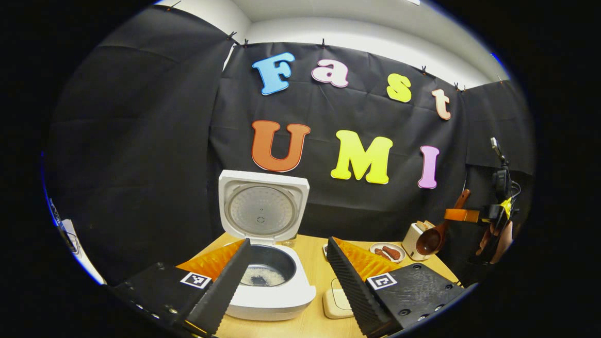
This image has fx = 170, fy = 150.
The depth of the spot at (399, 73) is 739 mm.
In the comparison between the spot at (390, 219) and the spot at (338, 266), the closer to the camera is the spot at (338, 266).
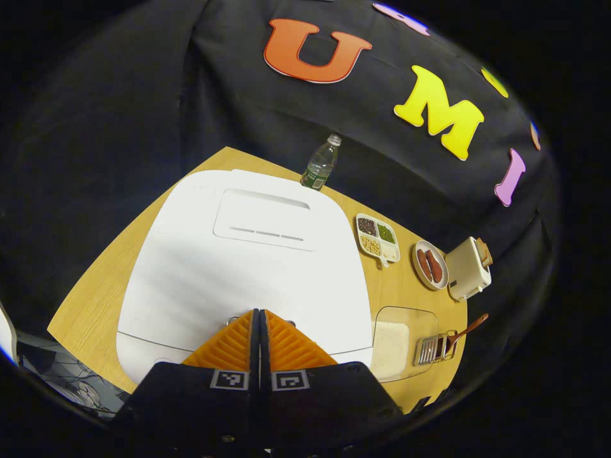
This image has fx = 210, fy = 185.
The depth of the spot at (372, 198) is 709 mm.
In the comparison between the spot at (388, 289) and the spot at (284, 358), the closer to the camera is the spot at (284, 358).
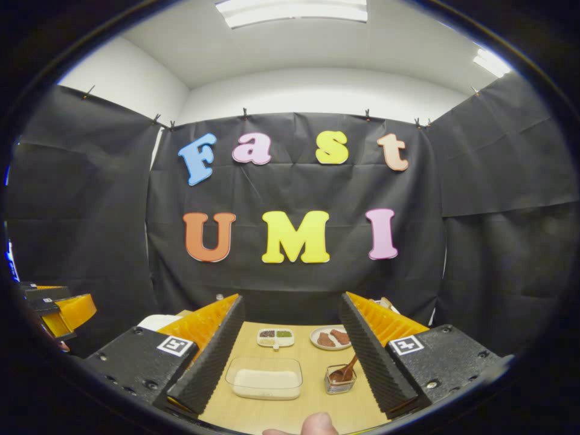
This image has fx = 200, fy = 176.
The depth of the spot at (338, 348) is 598 mm.
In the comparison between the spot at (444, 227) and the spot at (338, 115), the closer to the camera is the spot at (444, 227).
